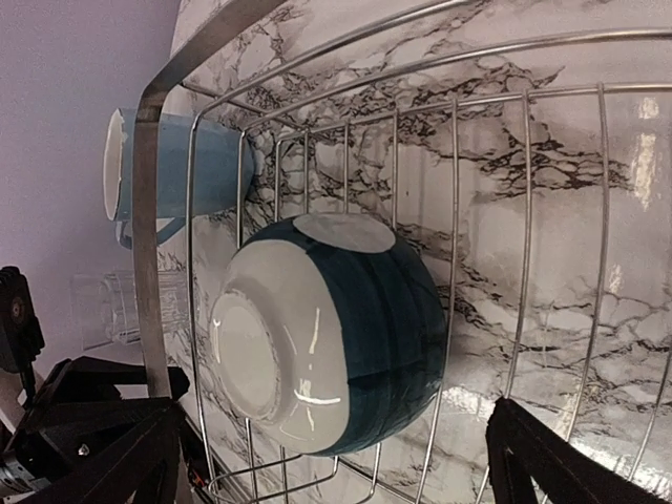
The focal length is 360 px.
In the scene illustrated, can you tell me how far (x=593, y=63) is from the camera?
10.7cm

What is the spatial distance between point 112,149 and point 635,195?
33.2 cm

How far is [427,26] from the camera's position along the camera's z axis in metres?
0.162

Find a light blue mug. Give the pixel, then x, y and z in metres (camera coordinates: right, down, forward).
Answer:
[179,169], at (-0.102, -0.055, 0.231)

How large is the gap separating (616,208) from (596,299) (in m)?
0.037

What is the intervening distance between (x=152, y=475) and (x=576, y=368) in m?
0.161

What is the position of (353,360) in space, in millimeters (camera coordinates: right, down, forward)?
(8, 36, 113)

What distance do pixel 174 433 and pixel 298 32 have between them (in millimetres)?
263

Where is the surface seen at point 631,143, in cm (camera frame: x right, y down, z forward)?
(11.7, -4.1, 10.1)

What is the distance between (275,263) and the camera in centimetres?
13.1

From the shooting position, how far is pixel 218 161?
9.94 inches

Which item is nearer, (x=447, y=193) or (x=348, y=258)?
(x=348, y=258)

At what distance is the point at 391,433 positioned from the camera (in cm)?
13.2

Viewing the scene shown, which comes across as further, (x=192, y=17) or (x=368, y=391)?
(x=192, y=17)

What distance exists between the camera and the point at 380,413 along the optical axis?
0.392 ft

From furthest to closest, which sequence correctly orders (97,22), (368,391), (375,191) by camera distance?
(97,22) > (375,191) > (368,391)

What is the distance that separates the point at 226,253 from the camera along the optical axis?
0.330 m

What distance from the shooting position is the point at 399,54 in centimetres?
17.8
